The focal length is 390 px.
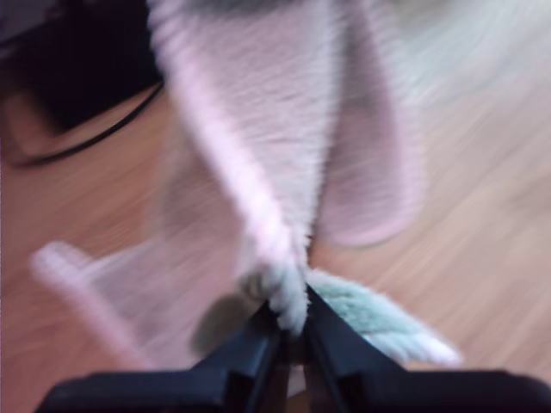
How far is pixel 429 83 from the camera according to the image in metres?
0.33

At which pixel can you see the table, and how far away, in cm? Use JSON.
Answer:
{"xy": [482, 215], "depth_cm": 25.4}

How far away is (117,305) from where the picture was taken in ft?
0.78

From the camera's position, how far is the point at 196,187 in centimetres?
28.9

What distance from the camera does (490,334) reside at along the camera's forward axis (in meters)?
0.21

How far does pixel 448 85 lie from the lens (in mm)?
330

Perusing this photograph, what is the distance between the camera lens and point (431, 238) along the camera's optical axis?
0.811ft

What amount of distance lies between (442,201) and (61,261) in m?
0.26

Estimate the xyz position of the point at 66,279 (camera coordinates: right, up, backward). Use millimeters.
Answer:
(-138, -44, -252)

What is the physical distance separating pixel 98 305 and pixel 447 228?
0.22 m

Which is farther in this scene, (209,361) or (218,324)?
(218,324)

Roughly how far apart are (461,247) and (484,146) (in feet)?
0.30

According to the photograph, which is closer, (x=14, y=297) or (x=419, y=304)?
(x=419, y=304)

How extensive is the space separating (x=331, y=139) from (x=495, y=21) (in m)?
0.23

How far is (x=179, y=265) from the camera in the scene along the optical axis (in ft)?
0.82

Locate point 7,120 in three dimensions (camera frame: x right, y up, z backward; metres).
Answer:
(-0.247, 0.082, -0.351)

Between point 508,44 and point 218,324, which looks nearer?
point 218,324

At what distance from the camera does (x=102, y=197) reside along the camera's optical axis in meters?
0.29

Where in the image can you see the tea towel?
(275, 172)
